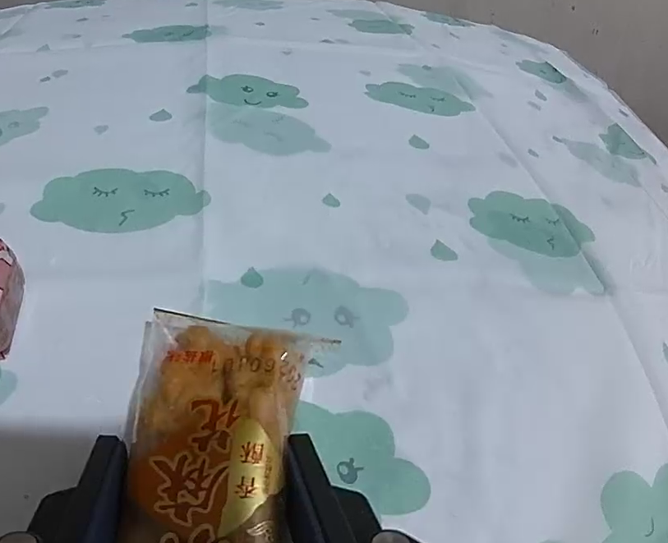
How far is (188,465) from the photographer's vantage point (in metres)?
0.10

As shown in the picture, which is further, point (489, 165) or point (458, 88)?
point (458, 88)

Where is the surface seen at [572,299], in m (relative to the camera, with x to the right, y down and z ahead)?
(0.101, 0.009, 0.195)

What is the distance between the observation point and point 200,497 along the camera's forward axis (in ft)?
0.30

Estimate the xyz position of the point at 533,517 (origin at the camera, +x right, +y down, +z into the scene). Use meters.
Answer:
(0.062, 0.067, 0.126)

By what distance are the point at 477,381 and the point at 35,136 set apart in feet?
0.74

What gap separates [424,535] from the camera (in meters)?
0.12

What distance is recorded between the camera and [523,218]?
0.750 feet

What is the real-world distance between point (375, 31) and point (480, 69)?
3.68 inches

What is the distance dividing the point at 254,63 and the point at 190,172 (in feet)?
0.45

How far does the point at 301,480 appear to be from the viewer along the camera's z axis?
0.10 meters

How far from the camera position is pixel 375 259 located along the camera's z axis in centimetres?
18.7

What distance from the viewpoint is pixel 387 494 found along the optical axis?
0.407 ft

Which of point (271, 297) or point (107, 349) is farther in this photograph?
point (271, 297)

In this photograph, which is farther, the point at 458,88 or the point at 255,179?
the point at 458,88

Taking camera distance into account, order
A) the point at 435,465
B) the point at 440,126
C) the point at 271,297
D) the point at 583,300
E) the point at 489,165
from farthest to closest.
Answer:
1. the point at 440,126
2. the point at 489,165
3. the point at 583,300
4. the point at 271,297
5. the point at 435,465

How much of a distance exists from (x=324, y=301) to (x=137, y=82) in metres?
0.19

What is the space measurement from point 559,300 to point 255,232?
12.6 centimetres

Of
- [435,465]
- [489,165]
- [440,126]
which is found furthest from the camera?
[440,126]

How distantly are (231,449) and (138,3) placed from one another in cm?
44.2

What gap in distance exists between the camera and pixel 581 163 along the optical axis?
29.1 cm

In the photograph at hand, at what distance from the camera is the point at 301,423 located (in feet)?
0.44

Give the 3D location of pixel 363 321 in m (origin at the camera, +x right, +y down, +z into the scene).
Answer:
(0.010, 0.016, 0.165)
